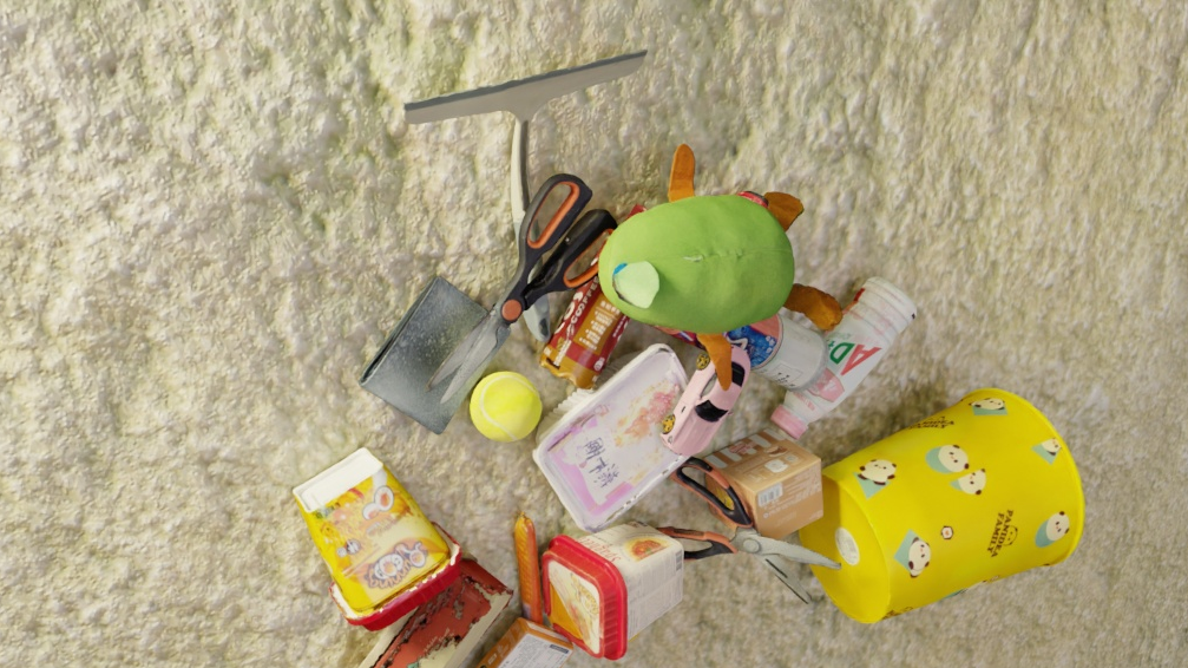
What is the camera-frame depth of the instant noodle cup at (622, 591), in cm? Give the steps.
Opposite edges: (543, 591), (682, 591)
Physical size parallel to the image plane ≈ 14.5 cm
Size in pixels = 682 − 543 = 139 px
Focal length ≈ 1080 px
Depth = focal length × physical size ÷ size in pixels = 1080 × 14.5 ÷ 139 = 112.7 cm
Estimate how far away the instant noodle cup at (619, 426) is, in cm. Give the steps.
Opposite edges: (540, 470), (687, 375)
Physical size parallel to the image plane ≈ 17.5 cm
Size in pixels = √((687 − 540)² + (470 − 375)²) = 175 px
Depth = focal length × physical size ÷ size in pixels = 1080 × 17.5 ÷ 175 = 108.0 cm
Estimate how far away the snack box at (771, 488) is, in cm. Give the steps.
Opposite edges: (746, 436), (809, 523)
Physical size parallel to the image plane ≈ 11.8 cm
Size in pixels = √((809 − 746)² + (523 − 436)²) = 107 px
Depth = focal length × physical size ÷ size in pixels = 1080 × 11.8 ÷ 107 = 119.1 cm
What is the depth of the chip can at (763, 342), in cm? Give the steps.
Opposite edges: (663, 329), (795, 389)
Physical size parallel to the image plane ≈ 14.8 cm
Size in pixels = √((795 − 663)² + (389 − 329)²) = 145 px
Depth = focal length × physical size ÷ size in pixels = 1080 × 14.8 ÷ 145 = 110.2 cm
